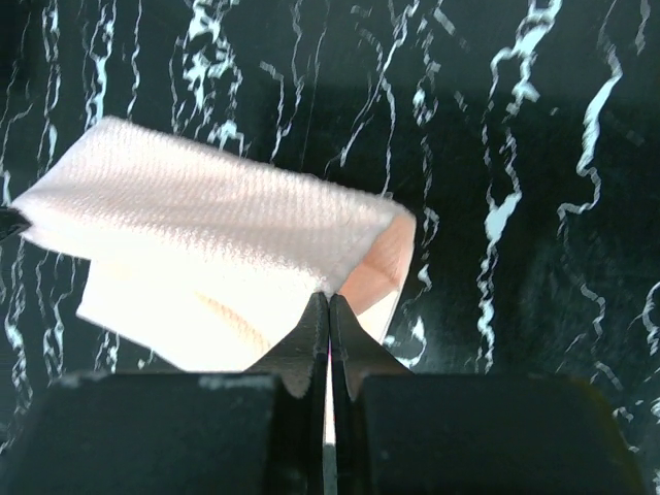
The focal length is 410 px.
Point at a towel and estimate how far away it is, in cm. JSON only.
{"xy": [209, 244], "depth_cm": 19.2}
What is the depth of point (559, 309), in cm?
21.7
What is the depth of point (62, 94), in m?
0.343
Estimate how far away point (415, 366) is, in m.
0.246
